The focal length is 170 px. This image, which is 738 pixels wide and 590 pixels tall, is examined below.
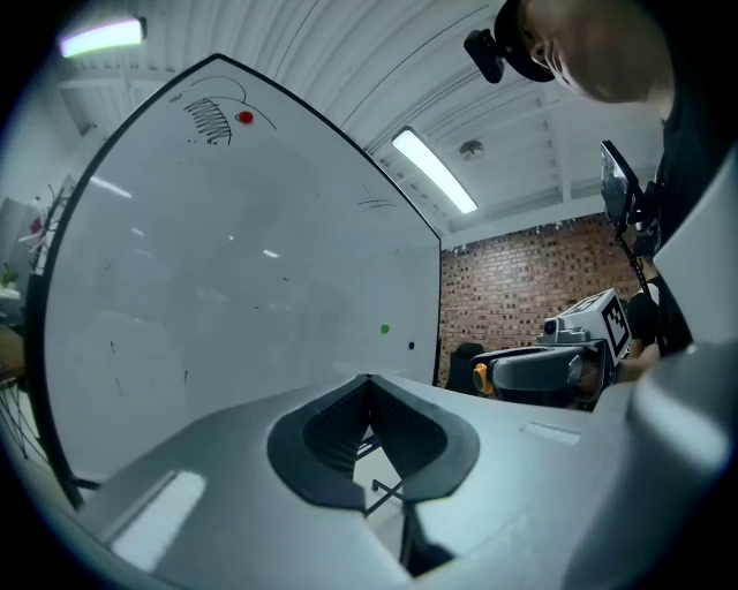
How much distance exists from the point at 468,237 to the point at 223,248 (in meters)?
2.786

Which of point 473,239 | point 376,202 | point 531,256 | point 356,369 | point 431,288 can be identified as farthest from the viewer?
point 473,239

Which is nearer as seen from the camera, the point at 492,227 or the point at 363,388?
the point at 363,388

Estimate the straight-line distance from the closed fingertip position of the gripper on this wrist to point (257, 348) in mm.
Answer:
244

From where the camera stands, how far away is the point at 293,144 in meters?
0.301

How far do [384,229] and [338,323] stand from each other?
0.334 m

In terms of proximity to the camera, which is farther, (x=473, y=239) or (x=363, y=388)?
(x=473, y=239)

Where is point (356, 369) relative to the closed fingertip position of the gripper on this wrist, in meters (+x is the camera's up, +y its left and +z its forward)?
(-0.141, 0.040, 0.309)

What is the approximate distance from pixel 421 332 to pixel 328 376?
46.8 centimetres

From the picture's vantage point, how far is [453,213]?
2.403 metres

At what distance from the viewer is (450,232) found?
8.527 feet

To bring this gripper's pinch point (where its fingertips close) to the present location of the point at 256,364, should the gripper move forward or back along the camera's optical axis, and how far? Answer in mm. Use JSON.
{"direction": "forward", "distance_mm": 138}

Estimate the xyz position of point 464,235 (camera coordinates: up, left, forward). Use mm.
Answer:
(864, -1429, 2375)

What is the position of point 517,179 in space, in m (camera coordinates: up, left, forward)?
(1.321, -1.713, 1.441)

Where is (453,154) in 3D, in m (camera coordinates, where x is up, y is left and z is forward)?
(1.421, -0.867, 1.412)

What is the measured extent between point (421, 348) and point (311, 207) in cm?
65.2

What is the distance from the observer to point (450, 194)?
149.5cm

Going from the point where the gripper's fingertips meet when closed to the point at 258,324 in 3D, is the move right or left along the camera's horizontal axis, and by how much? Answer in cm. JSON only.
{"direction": "left", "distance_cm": 19.1}

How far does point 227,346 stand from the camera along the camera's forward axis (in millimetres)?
218

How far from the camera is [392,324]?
544 millimetres

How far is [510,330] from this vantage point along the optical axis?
5.456 feet

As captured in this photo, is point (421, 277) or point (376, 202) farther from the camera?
point (421, 277)

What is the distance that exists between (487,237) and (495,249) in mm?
217

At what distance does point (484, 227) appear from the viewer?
6.988ft

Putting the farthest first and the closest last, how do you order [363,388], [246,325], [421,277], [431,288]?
1. [431,288]
2. [421,277]
3. [246,325]
4. [363,388]

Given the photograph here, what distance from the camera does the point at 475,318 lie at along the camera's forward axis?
2025mm

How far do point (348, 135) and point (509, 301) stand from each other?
2.519 m
